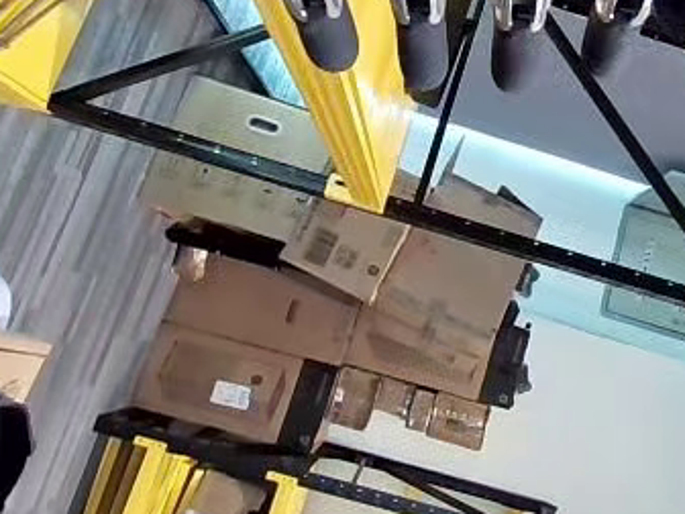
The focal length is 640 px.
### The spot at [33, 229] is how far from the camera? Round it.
1.3 meters

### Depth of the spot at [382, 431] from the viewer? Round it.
2.0 meters

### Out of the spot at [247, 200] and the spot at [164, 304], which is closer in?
the spot at [247, 200]

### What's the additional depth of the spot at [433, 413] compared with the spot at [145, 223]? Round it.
0.3 meters

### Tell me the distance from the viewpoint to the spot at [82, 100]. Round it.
0.9 meters

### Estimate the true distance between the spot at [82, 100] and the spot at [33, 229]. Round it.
0.4 meters

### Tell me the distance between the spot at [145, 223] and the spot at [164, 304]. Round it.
0.3 meters

